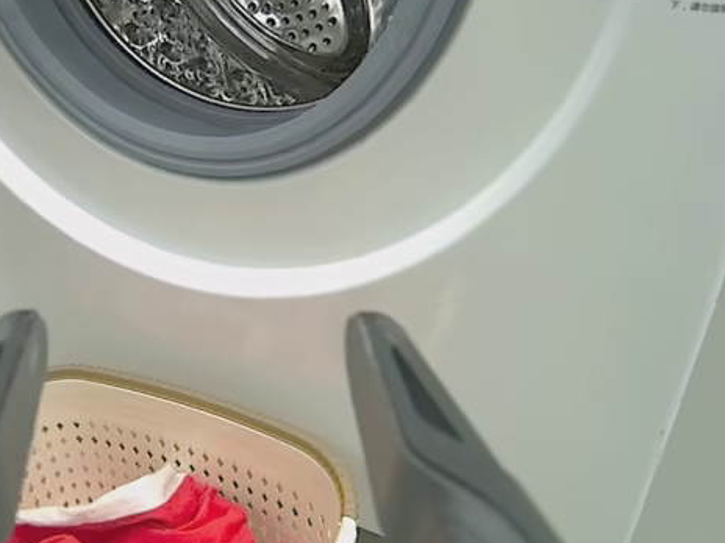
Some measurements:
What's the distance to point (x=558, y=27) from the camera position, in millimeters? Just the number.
394
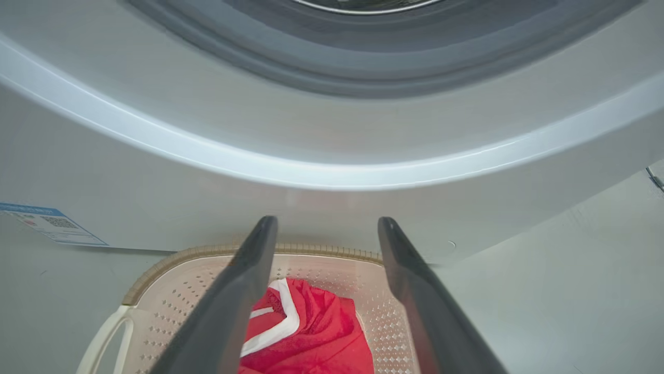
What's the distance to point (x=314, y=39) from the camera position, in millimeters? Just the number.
139
